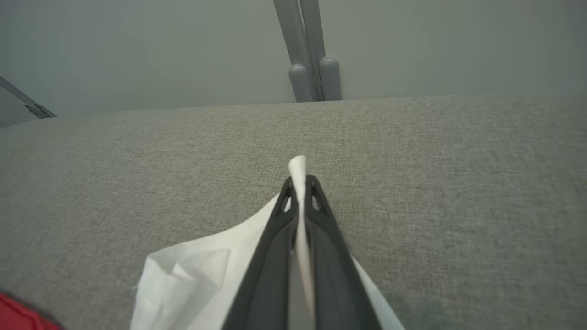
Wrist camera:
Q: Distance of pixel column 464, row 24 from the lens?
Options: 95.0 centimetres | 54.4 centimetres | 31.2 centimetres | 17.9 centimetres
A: 31.2 centimetres
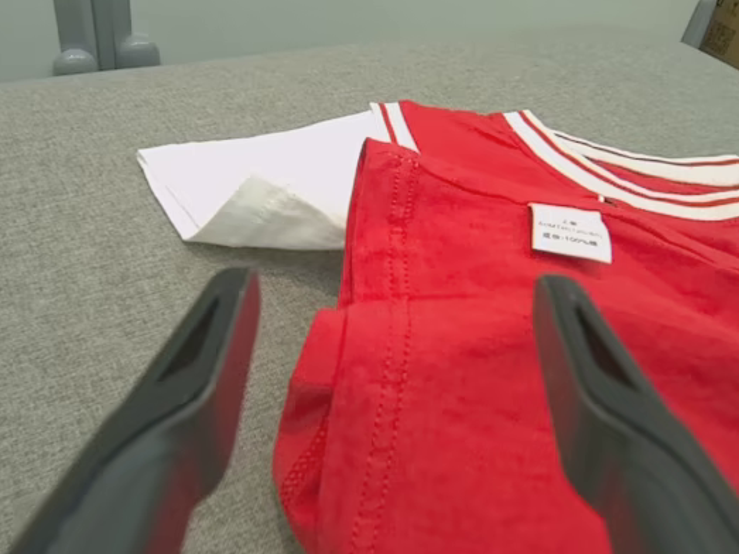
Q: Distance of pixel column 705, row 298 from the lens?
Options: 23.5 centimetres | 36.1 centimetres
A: 23.5 centimetres
